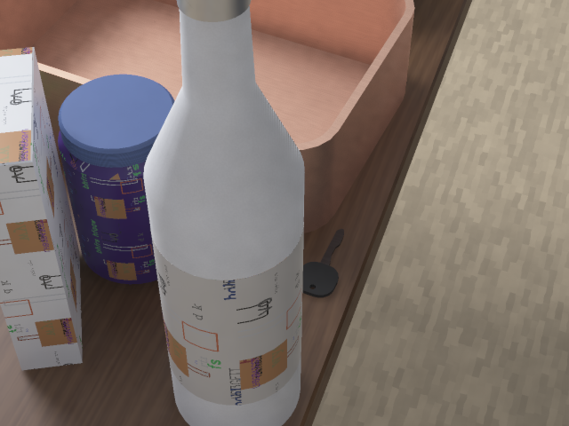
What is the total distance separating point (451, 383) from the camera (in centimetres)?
148.4

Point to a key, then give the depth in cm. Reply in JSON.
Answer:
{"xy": [322, 272], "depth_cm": 69.4}

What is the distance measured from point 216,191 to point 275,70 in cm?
37.9

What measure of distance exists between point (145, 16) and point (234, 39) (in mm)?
469

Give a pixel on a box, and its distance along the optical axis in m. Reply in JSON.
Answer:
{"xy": [35, 224], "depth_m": 0.553}

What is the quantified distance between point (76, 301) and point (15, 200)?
129 millimetres

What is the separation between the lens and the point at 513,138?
181.7 centimetres

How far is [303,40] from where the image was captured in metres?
0.85

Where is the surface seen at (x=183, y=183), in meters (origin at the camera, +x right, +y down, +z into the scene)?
(-0.045, -0.013, 0.470)

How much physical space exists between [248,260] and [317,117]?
318 mm

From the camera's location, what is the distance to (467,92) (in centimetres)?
189.8

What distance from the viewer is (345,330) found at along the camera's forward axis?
2.262ft

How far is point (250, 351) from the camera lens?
0.55m

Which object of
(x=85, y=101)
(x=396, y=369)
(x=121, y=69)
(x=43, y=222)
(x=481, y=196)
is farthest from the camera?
(x=481, y=196)

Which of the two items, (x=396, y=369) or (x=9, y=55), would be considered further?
(x=396, y=369)

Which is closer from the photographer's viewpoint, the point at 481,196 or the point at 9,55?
the point at 9,55

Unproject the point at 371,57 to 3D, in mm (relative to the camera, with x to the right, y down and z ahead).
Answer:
(68, -122, 830)

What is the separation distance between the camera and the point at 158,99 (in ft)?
2.06

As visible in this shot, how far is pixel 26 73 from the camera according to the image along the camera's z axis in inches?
22.20
